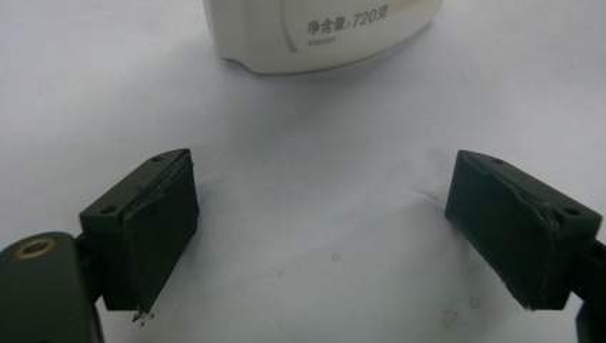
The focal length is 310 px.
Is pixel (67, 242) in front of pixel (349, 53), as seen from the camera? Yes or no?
yes
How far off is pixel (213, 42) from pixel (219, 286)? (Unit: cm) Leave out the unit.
9.0
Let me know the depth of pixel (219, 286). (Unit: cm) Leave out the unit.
9.3
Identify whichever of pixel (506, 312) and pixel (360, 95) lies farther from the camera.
pixel (360, 95)
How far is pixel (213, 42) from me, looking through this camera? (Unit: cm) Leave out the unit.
12.1
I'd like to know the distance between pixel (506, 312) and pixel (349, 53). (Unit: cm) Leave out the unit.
10.1
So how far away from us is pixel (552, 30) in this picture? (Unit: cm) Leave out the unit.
13.8
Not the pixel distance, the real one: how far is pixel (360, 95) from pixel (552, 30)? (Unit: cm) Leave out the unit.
9.6
